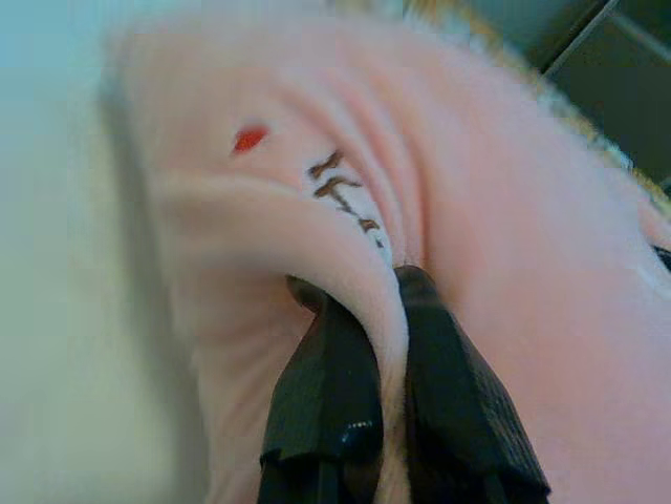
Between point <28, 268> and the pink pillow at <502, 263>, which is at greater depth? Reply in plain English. Point <28, 268> is more distant.
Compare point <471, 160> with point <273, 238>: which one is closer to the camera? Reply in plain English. That's point <273, 238>.
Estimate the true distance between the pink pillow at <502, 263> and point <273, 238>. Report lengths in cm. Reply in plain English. Straight line: 6.1 cm.
